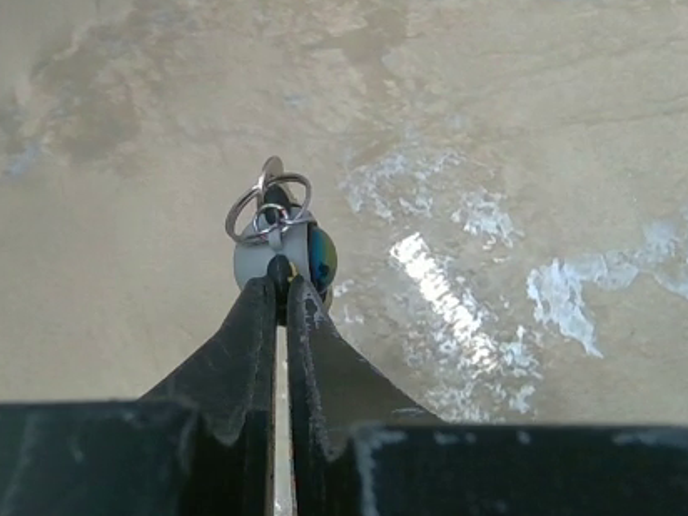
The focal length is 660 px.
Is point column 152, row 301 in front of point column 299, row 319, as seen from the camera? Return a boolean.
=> False
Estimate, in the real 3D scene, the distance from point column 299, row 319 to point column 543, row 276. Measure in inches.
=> 5.3 in
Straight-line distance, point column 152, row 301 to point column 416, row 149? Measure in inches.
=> 4.8 in
